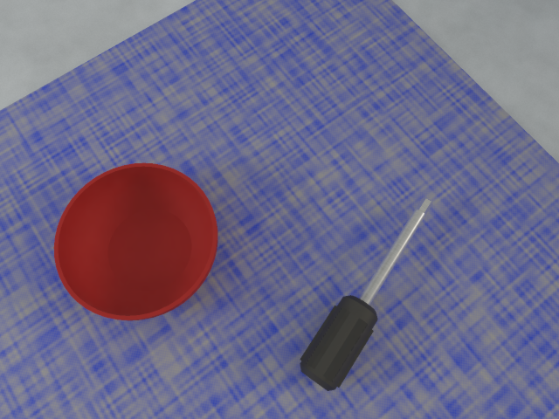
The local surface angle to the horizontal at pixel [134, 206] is 35 degrees.
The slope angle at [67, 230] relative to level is 82 degrees.
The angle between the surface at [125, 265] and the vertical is 90 degrees.
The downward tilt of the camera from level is 72 degrees.
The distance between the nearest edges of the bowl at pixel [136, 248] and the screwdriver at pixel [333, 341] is 2.8 in.
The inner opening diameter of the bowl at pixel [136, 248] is 3.5 in.
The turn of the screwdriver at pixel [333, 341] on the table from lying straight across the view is 55 degrees.
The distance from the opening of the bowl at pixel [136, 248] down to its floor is 1.1 in.
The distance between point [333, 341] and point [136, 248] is 5.3 in.
